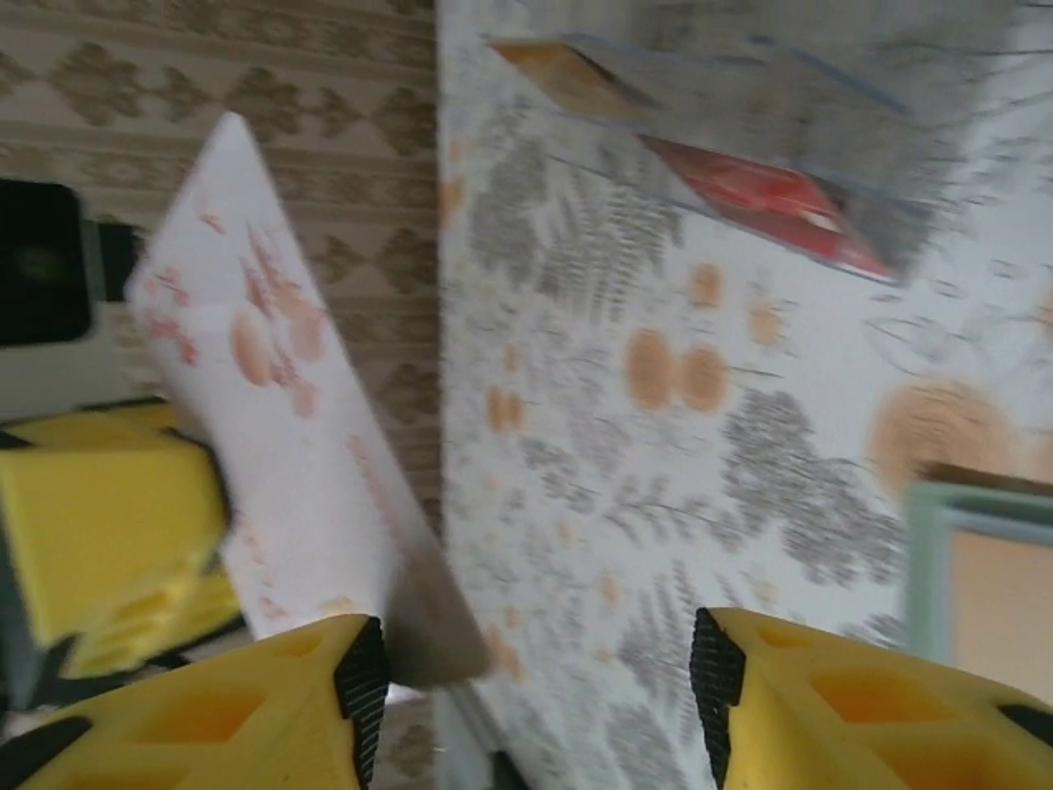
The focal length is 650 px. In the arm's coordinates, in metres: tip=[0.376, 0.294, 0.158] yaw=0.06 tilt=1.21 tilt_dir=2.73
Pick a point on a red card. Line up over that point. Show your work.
Red card: pixel (775, 206)
Where the gripper would land: (539, 639)
Error right in the picture ≈ -0.068 m (measured in the arm's xy plane; from this camera angle, the point appears right of the landing spot)
Error up in the picture ≈ 0.093 m
Picture right, in the arm's axes = (cos(yaw), sin(yaw)) = (cos(0.06), sin(0.06)) = (0.998, 0.060)
Picture up, in the arm's axes = (-sin(yaw), cos(yaw)) = (-0.060, 0.998)
Move = error right × picture right + error up × picture up = -0.068 × (0.998, 0.060) + 0.093 × (-0.060, 0.998) = (-0.073, 0.089) m
Goal = tip + move = (0.376, 0.294) + (-0.073, 0.089) = (0.303, 0.383) m
Length of the move = √((-0.073)² + 0.089²) = 0.115 m
Lined up to begin with (within 0.02 m)? 0.115 ≥ 0.02, so no
